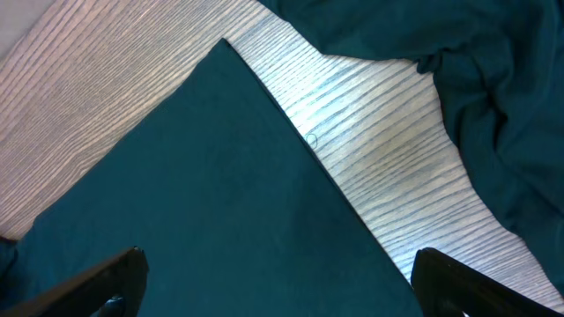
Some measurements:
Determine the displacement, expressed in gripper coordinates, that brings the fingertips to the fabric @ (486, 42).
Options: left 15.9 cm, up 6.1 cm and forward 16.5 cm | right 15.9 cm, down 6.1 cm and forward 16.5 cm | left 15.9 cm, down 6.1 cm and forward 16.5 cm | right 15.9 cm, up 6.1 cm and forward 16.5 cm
right 15.9 cm, up 6.1 cm and forward 16.5 cm

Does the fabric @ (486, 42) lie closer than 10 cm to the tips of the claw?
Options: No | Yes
No

